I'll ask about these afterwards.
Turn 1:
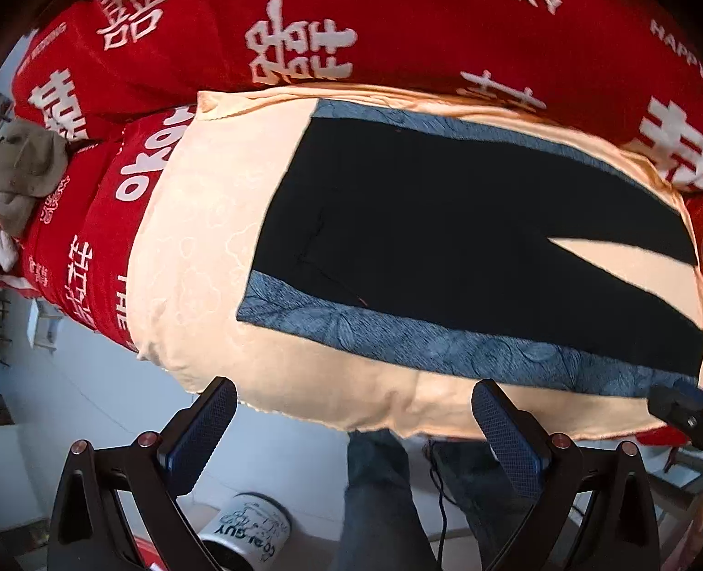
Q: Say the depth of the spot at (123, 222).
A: 41.4 cm, roughly.
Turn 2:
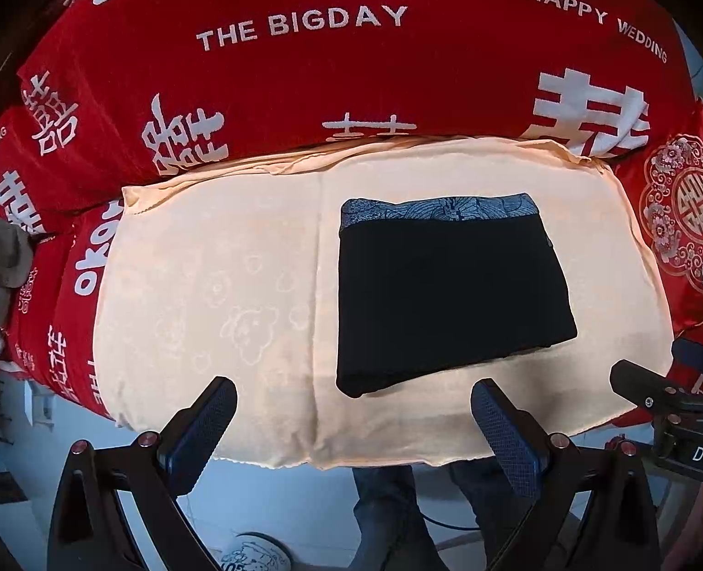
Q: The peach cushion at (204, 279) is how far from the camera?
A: Close to 40.9 cm.
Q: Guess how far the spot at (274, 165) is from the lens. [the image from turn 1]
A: I'd estimate 39.1 cm.
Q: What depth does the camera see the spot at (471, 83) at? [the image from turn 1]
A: Close to 33.6 cm.
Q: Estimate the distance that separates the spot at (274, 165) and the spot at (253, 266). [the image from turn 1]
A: Approximately 16.8 cm.
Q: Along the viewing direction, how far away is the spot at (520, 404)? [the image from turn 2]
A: I'd estimate 30.5 cm.
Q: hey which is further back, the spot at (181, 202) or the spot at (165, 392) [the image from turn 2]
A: That's the spot at (181, 202).
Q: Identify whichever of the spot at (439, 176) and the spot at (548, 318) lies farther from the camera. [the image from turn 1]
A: Probably the spot at (439, 176).
